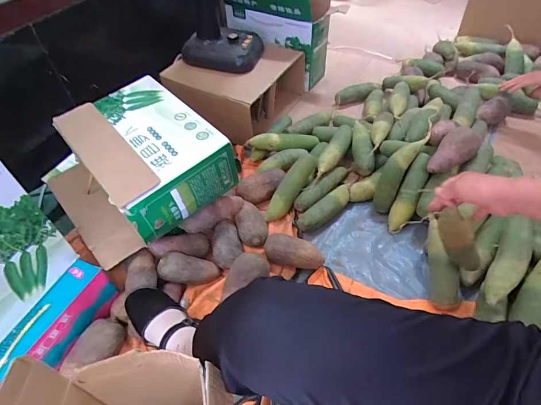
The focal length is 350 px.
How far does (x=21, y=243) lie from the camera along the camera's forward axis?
614 millimetres

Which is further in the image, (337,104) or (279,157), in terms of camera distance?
(337,104)

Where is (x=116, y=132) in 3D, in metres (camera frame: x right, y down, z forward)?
(-0.339, -0.154, 0.775)

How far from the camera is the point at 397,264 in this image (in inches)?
33.85

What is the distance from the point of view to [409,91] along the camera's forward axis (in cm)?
120.5

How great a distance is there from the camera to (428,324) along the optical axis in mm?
362

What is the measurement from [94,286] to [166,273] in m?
0.140

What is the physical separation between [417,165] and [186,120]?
58.0 centimetres

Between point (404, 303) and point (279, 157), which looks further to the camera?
point (279, 157)

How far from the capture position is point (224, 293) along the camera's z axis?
2.447ft

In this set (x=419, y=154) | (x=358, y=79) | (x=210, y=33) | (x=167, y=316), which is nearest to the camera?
(x=167, y=316)

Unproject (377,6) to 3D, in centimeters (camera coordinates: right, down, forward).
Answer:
(64.1, -117.3, 210.2)

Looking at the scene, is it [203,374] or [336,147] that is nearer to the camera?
[203,374]

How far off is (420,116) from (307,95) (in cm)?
51.2

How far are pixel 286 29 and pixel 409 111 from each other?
1.734 feet

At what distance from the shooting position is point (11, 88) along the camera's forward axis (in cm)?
91.9

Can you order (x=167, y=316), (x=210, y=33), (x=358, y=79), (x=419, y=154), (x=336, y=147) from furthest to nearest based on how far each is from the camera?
(x=358, y=79), (x=210, y=33), (x=336, y=147), (x=419, y=154), (x=167, y=316)

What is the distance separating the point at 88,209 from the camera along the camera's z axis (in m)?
0.829

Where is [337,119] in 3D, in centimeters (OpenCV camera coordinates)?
(22.4, -27.9, 117.9)

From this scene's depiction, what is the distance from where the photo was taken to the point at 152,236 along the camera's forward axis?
721 mm

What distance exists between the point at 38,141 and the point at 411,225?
3.332 feet

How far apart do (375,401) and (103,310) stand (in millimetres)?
618

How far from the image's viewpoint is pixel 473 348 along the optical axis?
13.95 inches
